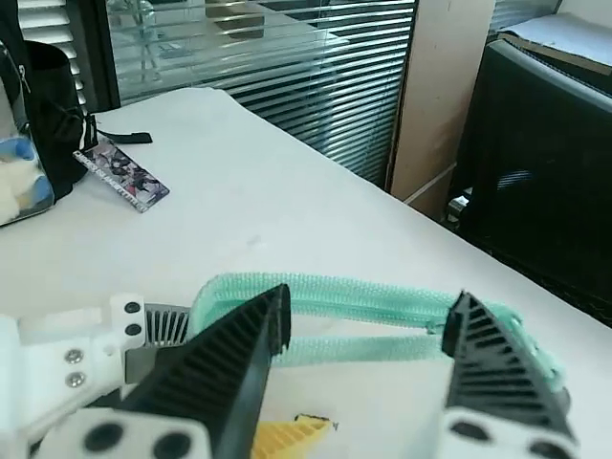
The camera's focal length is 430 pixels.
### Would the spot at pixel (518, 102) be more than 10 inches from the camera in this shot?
yes

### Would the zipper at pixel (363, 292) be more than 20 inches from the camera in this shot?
no

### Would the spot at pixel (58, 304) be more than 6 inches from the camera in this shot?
yes

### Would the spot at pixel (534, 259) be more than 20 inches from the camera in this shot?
yes

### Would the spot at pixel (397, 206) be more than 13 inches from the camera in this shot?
yes

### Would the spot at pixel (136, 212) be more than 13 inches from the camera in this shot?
yes

